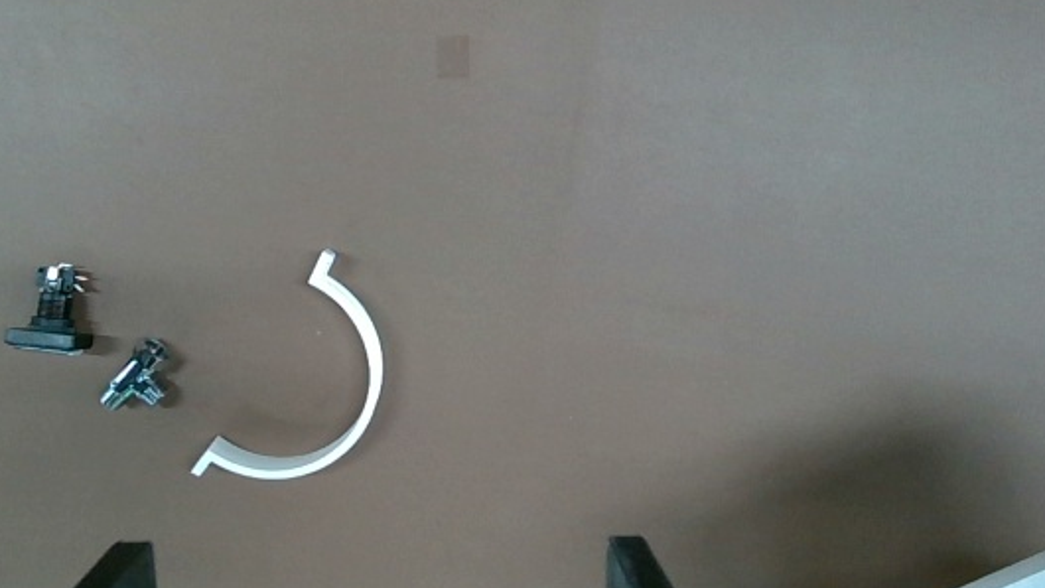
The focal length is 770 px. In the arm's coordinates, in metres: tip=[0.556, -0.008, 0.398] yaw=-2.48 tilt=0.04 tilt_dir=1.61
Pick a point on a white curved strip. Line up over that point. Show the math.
White curved strip: at (223, 454)
Going straight down, the gripper lands at: (432, 286)
Offset right in the picture ≈ -0.158 m
Offset up in the picture ≈ -0.123 m
Picture right, in the arm's axes = (cos(yaw), sin(yaw)) = (cos(-2.48), sin(-2.48)) = (-0.789, -0.614)
Picture up, in the arm's axes = (-sin(yaw), cos(yaw)) = (0.614, -0.789)
Move = offset right × picture right + offset up × picture up = -0.158 × (-0.789, -0.614) + (-0.123) × (0.614, -0.789) = (0.049, 0.194) m
Target = tip + move = (0.556, -0.008) + (0.049, 0.194) = (0.605, 0.186) m
Length of the move = √(0.049² + 0.194²) = 0.200 m
Lined up before the move (within 0.02 m)? 0.200 ≥ 0.02, so no
